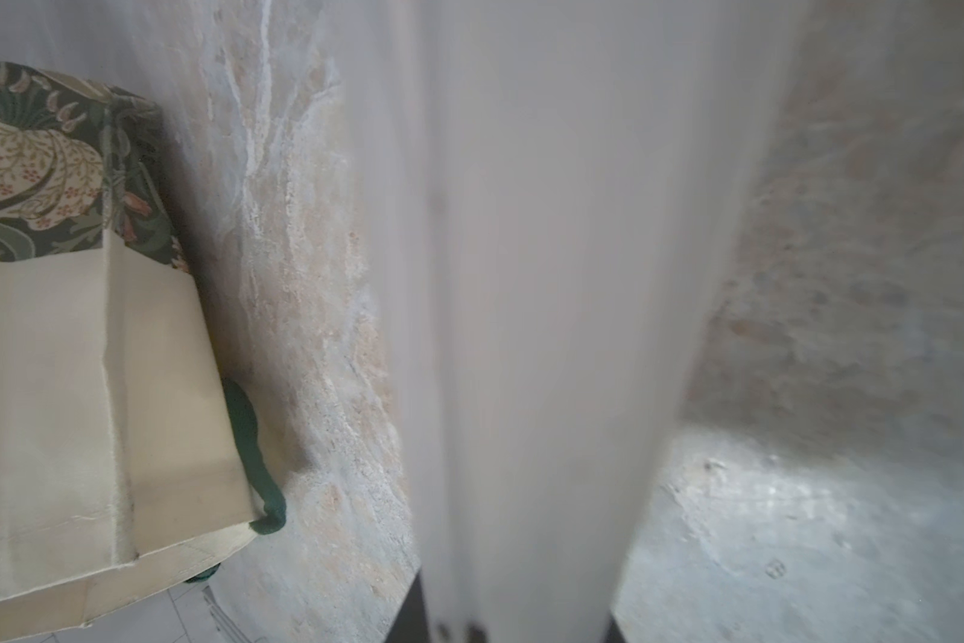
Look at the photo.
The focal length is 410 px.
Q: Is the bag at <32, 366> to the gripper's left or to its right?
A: left
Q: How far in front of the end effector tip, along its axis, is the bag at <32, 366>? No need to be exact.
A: 9 centimetres
